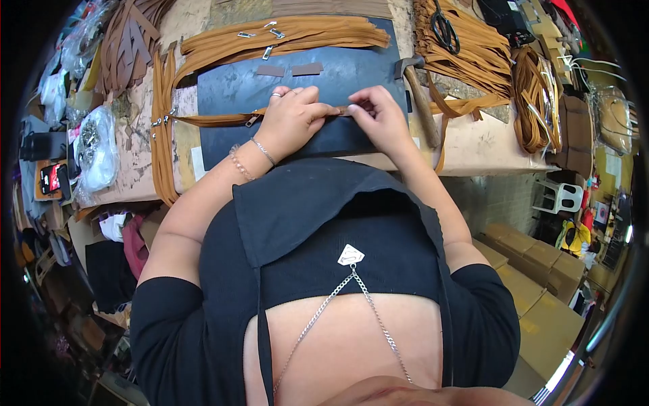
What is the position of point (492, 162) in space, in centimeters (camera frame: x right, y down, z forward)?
(48.9, -11.5, 47.9)

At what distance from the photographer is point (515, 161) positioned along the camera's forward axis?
19.61 inches

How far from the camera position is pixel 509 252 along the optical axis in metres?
1.17

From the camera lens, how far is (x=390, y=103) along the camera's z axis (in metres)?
0.28

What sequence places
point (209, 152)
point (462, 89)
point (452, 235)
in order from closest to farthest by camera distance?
point (452, 235), point (209, 152), point (462, 89)

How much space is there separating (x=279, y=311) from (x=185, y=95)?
0.42 m

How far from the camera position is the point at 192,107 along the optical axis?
316 mm

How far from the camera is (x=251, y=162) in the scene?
286 mm

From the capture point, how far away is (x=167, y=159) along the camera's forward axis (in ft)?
1.07

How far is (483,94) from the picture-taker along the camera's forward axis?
0.41m

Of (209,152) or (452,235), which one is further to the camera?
(209,152)

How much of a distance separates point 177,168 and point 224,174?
0.18 meters

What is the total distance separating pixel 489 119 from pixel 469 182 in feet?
3.83

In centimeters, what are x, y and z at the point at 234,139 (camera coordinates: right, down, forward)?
(-17.2, -10.8, 33.5)

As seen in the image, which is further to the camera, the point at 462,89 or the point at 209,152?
the point at 462,89

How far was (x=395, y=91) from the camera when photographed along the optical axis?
1.149 ft

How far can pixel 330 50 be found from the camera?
1.051 feet

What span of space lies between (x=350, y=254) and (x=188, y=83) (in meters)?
0.43

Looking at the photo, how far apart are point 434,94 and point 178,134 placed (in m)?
0.54

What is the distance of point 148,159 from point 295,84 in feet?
1.17

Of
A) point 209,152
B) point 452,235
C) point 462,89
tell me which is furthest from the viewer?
point 462,89

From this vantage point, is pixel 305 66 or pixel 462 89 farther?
pixel 462 89

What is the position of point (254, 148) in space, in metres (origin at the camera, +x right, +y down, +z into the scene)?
(-0.114, -0.078, 0.294)
